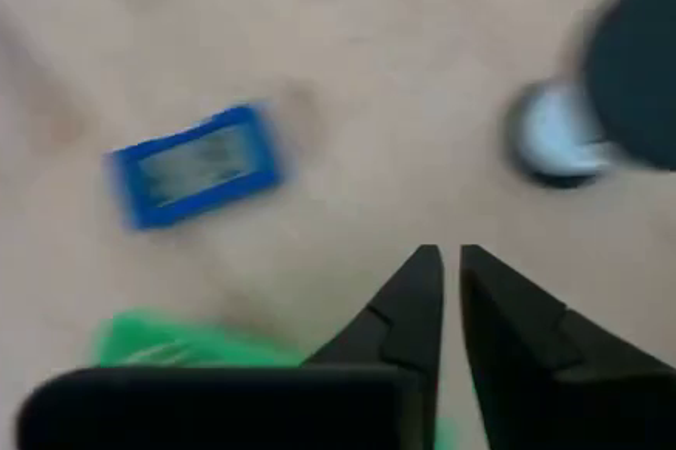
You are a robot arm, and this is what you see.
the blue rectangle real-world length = 64 millimetres
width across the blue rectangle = 34 millimetres
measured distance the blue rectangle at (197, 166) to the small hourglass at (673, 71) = 170 millimetres
